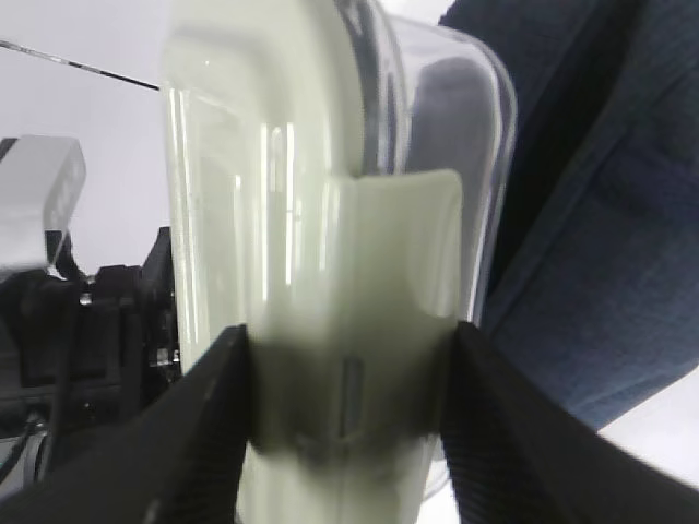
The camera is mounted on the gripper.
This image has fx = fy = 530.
Prompt: Depth to the box at (283, 218), please. I need it in meters. No need to be exact.
Response: About 0.10 meters.

